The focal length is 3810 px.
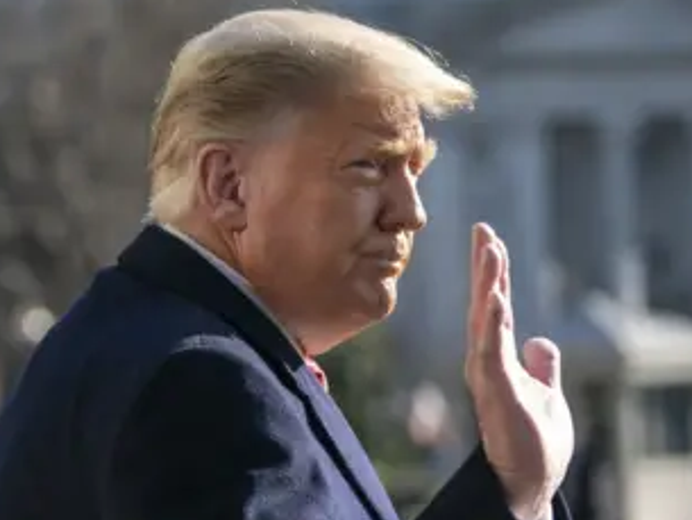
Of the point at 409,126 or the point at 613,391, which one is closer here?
the point at 409,126

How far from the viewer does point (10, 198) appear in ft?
193

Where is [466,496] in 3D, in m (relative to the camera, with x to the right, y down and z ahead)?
(0.11, 0.21, 3.36)

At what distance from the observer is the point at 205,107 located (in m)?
3.65

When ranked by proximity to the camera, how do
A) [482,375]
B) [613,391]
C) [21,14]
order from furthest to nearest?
[21,14] → [613,391] → [482,375]

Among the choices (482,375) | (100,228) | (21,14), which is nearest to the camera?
(482,375)

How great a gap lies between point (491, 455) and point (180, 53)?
604 mm

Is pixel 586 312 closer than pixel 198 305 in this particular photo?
No

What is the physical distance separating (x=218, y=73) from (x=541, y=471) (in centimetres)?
53

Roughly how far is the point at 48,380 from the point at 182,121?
0.28 metres

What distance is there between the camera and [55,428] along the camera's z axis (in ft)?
11.8

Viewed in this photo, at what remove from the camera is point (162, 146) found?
3.78 meters

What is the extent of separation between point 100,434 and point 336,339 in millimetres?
306

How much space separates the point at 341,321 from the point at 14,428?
1.10 feet

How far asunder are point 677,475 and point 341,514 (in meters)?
40.7

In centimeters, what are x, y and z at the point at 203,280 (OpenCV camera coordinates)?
(-14, 2, 370)

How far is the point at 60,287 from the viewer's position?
165ft

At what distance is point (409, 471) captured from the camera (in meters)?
60.6

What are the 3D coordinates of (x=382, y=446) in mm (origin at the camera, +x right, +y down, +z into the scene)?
(642, 3290, 67441)

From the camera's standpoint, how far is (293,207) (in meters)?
3.62

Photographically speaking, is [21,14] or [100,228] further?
[21,14]

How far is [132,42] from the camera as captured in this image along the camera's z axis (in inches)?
2060

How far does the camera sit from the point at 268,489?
3427 mm
